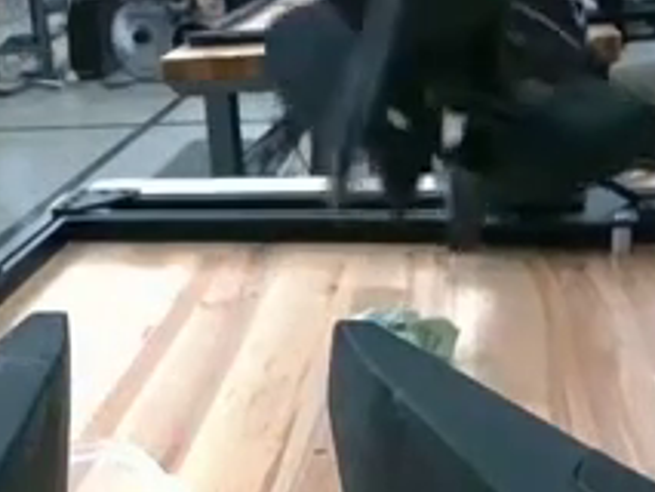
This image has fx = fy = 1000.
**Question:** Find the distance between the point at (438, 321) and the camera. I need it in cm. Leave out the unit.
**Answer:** 65.7

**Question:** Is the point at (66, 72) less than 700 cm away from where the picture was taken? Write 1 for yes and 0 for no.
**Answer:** 1

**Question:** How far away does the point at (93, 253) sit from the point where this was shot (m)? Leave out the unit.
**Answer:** 0.812

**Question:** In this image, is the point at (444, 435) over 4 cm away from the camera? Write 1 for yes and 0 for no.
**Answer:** 1

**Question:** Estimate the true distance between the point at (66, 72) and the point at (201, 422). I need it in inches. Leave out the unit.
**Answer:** 200.6

